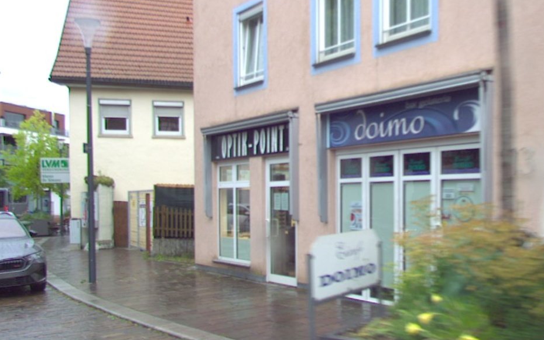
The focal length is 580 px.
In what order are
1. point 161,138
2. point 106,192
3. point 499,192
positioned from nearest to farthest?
point 499,192
point 106,192
point 161,138

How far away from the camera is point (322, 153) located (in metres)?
9.19

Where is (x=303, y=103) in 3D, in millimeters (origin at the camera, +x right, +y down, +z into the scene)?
(546, -1083, 9979)

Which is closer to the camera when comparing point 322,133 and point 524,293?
point 524,293

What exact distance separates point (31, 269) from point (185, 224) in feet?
20.3

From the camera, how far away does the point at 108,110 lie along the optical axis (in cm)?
2181

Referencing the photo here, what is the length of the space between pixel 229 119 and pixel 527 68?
9.24m

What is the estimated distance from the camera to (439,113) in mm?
7417

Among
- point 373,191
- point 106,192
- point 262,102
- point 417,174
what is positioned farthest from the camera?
point 106,192

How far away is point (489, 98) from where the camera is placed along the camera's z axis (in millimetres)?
6669

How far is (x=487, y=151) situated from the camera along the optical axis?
6951 millimetres

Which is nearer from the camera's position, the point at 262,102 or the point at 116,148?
the point at 262,102

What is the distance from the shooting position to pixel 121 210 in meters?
20.4

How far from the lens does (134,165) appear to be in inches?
859

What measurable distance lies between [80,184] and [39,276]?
36.4 feet

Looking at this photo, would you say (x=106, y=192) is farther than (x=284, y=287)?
Yes

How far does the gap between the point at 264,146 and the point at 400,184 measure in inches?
131

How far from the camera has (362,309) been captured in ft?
28.7

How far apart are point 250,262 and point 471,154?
18.3 feet

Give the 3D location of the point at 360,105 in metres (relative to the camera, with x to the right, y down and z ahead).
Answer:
(1.34, -0.95, 8.80)

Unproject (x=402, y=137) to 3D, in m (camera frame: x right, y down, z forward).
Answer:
(1.81, -0.45, 7.99)

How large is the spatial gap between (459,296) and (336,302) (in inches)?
226

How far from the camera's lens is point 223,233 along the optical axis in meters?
12.4
